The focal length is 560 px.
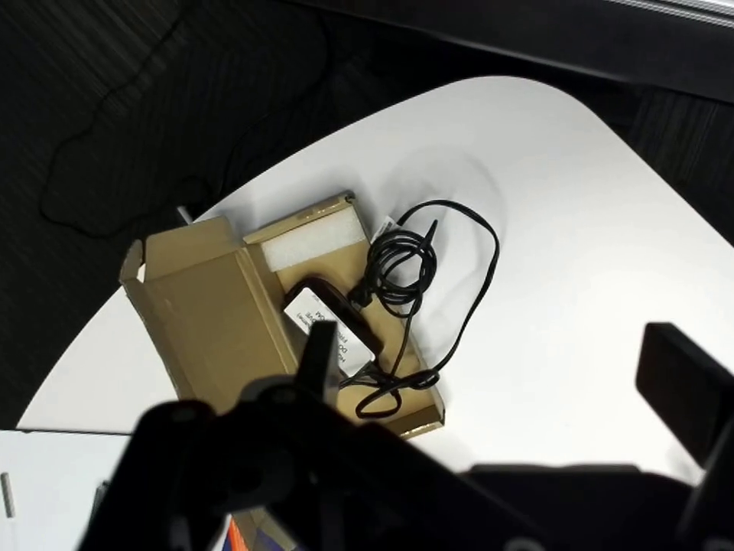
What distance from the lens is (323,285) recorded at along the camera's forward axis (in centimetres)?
62.0

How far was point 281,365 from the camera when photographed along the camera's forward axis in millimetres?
587

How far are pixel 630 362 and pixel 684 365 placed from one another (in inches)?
19.42

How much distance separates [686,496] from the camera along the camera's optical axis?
0.285ft

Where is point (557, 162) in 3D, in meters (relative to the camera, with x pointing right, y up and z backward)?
(0.194, 0.115, -0.566)

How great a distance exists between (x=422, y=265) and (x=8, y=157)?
4.721ft

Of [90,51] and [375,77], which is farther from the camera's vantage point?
[90,51]

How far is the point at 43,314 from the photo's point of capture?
1.590 m

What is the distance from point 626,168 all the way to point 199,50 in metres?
1.164

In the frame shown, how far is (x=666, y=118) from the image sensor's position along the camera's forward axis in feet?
4.092

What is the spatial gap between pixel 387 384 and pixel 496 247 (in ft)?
0.609

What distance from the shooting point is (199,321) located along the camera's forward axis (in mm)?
538

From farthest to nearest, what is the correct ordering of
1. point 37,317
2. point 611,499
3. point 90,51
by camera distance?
1. point 37,317
2. point 90,51
3. point 611,499

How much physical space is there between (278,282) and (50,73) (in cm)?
121.6

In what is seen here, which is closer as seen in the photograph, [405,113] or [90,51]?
[405,113]

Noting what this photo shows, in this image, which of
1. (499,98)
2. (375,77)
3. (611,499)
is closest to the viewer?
(611,499)

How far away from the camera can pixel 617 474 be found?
95mm

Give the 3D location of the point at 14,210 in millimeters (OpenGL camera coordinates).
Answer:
(-956, 175, -1549)

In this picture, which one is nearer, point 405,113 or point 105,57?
point 405,113

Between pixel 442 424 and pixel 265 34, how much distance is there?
1.108 meters

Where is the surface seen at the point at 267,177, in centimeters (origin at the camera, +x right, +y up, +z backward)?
(-11.0, 11.0, -62.9)

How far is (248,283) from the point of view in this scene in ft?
1.937

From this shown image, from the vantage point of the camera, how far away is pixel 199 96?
141.3cm
